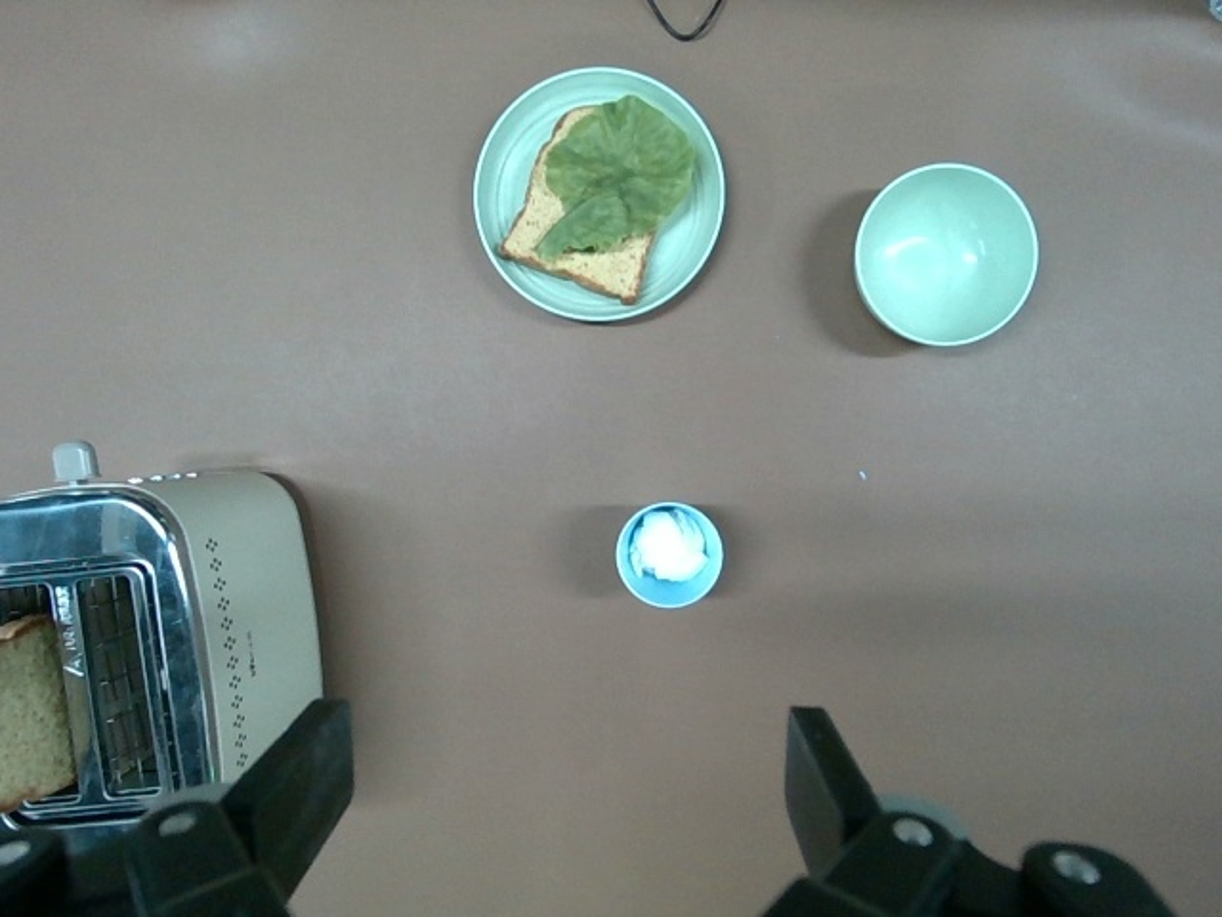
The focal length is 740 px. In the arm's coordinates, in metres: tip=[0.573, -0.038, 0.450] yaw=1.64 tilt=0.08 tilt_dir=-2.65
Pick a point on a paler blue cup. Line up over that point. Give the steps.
Paler blue cup: pixel (671, 554)
Where the gripper would land: (624, 538)
Offset right in the image: about 0.037 m
Offset up in the image: about -0.015 m
Image right, in the arm's axes = (cos(yaw), sin(yaw)) = (cos(1.64), sin(1.64)) = (-0.069, 0.998)
Image up, in the arm's axes = (-sin(yaw), cos(yaw)) = (-0.998, -0.069)
Move = offset right * image right + offset up * image up = 0.037 * (-0.069, 0.998) + (-0.015) * (-0.998, -0.069) = (0.012, 0.038) m
Target = tip + move = (0.573, -0.038) + (0.012, 0.038) = (0.585, 0.000) m
Length of the move = sqrt(0.012^2 + 0.038^2) = 0.040 m
Lined up before the move (within 0.02 m)? 0.040 >= 0.02, so no
